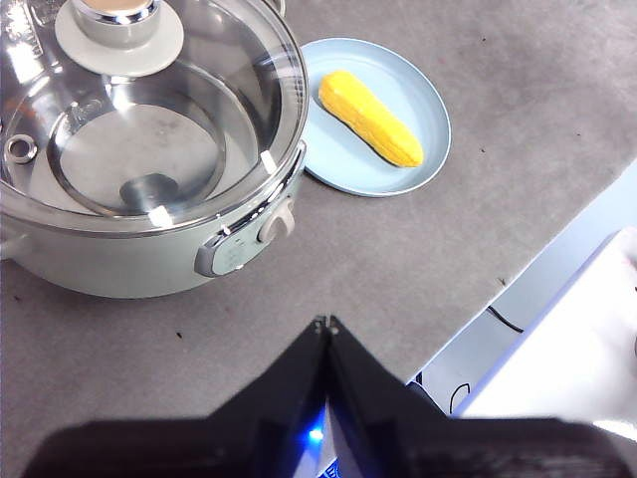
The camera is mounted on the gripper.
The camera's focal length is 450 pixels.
In a swap of the lid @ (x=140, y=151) and the yellow corn, is the yellow corn's trip across the image toward the right or left?
1: left
2: right
Answer:
1
If the lid and the yellow corn swapped places, on which side of the lid would the yellow corn then be in the image, left or right?
1: right
2: left
Answer:
2
